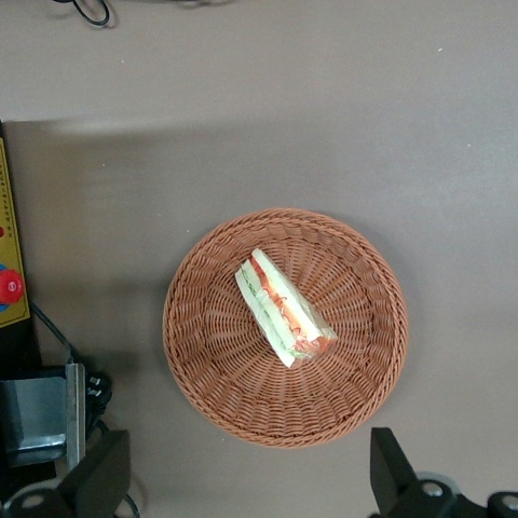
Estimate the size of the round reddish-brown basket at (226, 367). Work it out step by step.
Real span ≈ 29.0 cm
Edge pixels: (163, 328), (407, 328)
Span in the image = 407 − 163 = 244 px
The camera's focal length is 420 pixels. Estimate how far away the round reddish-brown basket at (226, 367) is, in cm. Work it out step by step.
Depth = focal length × real span / span in the image = 420 × 29.0 / 244 = 49.9 cm
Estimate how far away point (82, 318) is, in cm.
55.8
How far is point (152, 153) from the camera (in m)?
0.530
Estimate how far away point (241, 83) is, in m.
0.517
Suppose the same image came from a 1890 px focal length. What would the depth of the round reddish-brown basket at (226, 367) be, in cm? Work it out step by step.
Depth = focal length × real span / span in the image = 1890 × 29.0 / 244 = 224.6 cm
